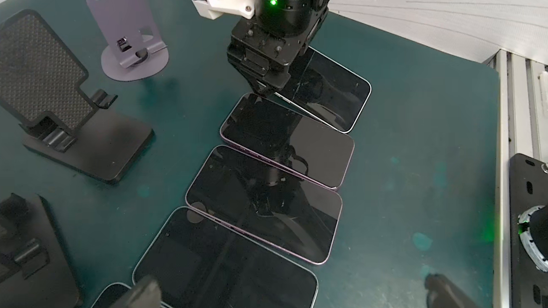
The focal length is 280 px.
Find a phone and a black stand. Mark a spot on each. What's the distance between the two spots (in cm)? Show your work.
Phone: at (284, 138), depth ≈ 32.9 cm
Black stand: at (18, 62), depth ≈ 22.4 cm
Gap in the image plane ≈ 21.7 cm
Depth gap = 32.9 - 22.4 = 10.5 cm
Distance = sqrt(gap in the image plane^2 + depth gap^2) = sqrt(21.7^2 + 10.5^2) = 24.1 cm
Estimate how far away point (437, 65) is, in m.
0.43
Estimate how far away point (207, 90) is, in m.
0.36
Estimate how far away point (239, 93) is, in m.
0.36
